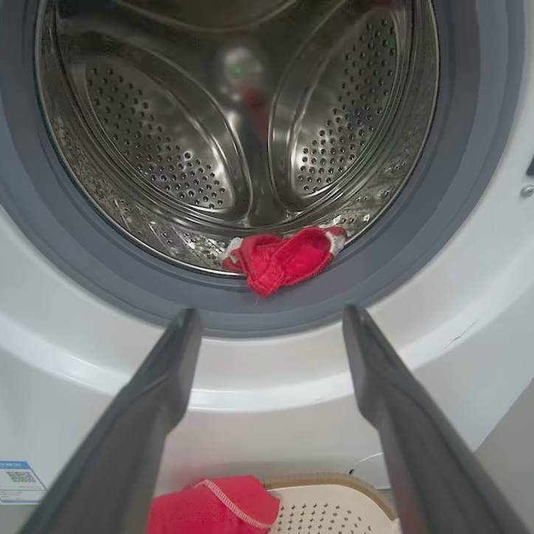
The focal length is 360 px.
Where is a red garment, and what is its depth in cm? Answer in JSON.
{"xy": [282, 259], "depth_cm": 33.6}
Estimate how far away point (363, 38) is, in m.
0.477
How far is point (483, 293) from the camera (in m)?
0.304
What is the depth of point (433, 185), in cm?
26.5
